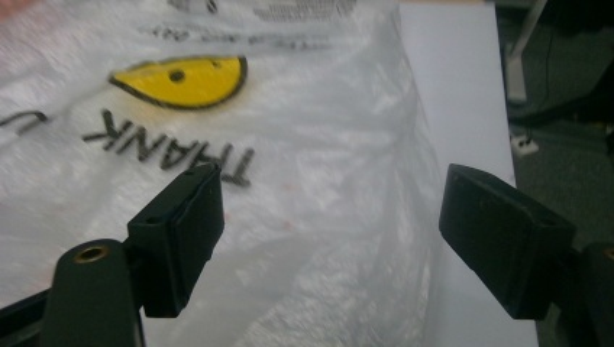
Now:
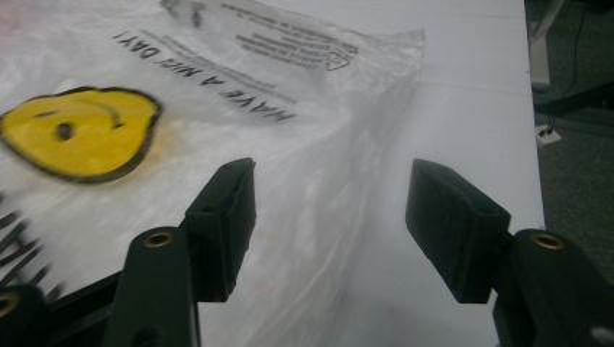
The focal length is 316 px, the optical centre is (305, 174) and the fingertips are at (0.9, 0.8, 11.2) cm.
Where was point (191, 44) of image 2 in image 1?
[214, 25]
